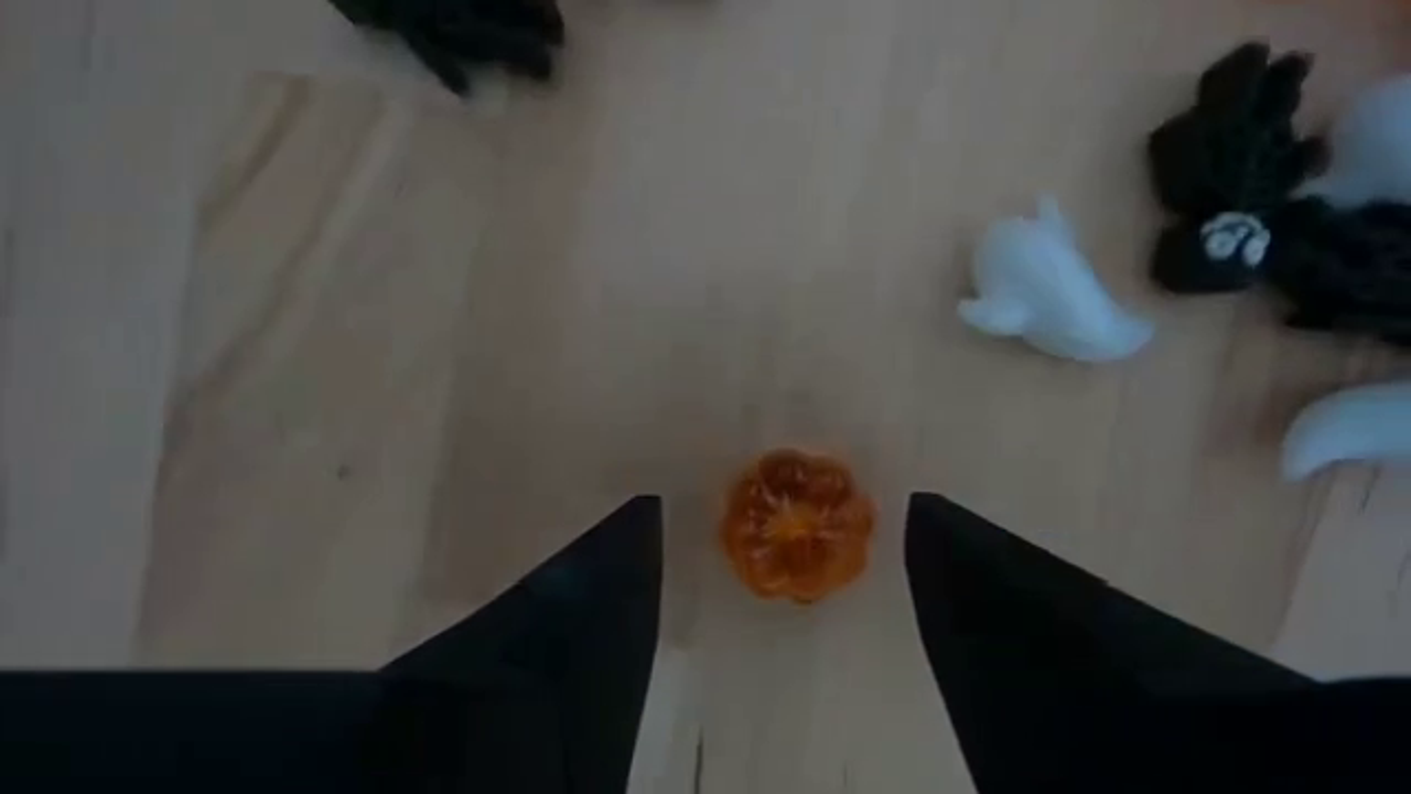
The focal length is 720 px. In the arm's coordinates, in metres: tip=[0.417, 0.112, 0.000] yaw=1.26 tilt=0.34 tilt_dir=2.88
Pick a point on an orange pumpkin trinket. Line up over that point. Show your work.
Orange pumpkin trinket: pixel (796, 530)
Going straight down, the gripper lands at: (778, 521)
Gap right in the picture ~ 0.003 m
Gap up in the picture ~ -0.001 m
Picture right, in the arm's axes = (cos(yaw), sin(yaw)) = (cos(1.26), sin(1.26)) = (0.306, 0.952)
Picture up, in the arm's axes = (-sin(yaw), cos(yaw)) = (-0.952, 0.306)
Move = gap right * picture right + gap up * picture up = 0.003 * (0.306, 0.952) + (-0.001) * (-0.952, 0.306) = (0.002, 0.003) m
New position = tip + move = (0.417, 0.112) + (0.002, 0.003) = (0.419, 0.115) m
Distance to move = sqrt(0.002**2 + 0.003**2) = 0.004 m
Lined up before moving (within 0.02 m)? 0.004 < 0.02, so yes
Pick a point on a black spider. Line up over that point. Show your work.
Black spider: pixel (464, 34)
Going straight down, the gripper lands at: (778, 521)
Gap right in the picture ~ -0.046 m
Gap up in the picture ~ 0.071 m
Picture right, in the arm's axes = (cos(yaw), sin(yaw)) = (cos(1.26), sin(1.26)) = (0.306, 0.952)
Picture up, in the arm's axes = (-sin(yaw), cos(yaw)) = (-0.952, 0.306)
Move = gap right * picture right + gap up * picture up = -0.046 * (0.306, 0.952) + 0.071 * (-0.952, 0.306) = (-0.082, -0.022) m
New position = tip + move = (0.417, 0.112) + (-0.082, -0.022) = (0.335, 0.090) m
Distance to move = sqrt((-0.082)**2 + (-0.022)**2) = 0.085 m
Lined up before moving (within 0.02 m)? 0.085 >= 0.02, so no
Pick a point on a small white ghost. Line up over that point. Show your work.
Small white ghost: pixel (1046, 301)
Going straight down, the gripper lands at: (778, 521)
Gap right in the picture ~ 0.039 m
Gap up in the picture ~ 0.033 m
Picture right, in the arm's axes = (cos(yaw), sin(yaw)) = (cos(1.26), sin(1.26)) = (0.306, 0.952)
Picture up, in the arm's axes = (-sin(yaw), cos(yaw)) = (-0.952, 0.306)
Move = gap right * picture right + gap up * picture up = 0.039 * (0.306, 0.952) + 0.033 * (-0.952, 0.306) = (-0.019, 0.047) m
New position = tip + move = (0.417, 0.112) + (-0.019, 0.047) = (0.398, 0.159) m
Distance to move = sqrt((-0.019)**2 + 0.047**2) = 0.051 m
Lined up before moving (within 0.02 m)? 0.051 >= 0.02, so no
